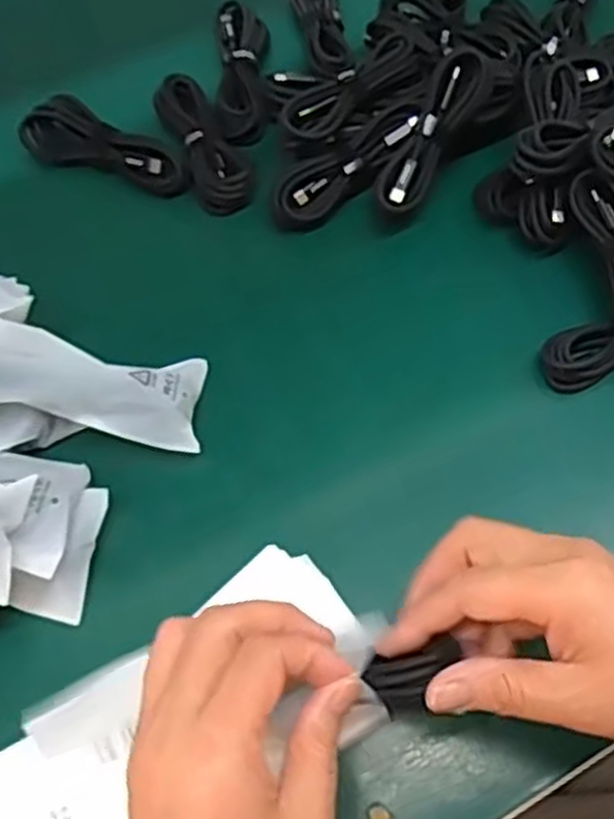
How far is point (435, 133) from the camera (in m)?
0.46
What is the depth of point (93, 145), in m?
0.49
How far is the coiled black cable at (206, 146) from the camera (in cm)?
50.4
